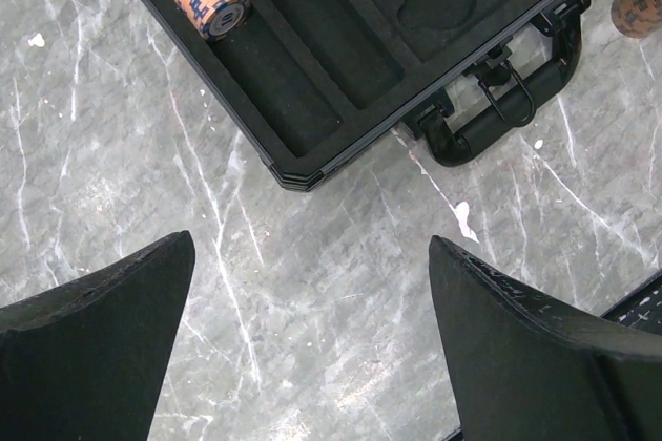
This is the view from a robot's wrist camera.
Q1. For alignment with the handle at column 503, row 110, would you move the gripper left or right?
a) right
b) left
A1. a

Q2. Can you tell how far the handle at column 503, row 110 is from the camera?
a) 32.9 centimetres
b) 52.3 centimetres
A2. a

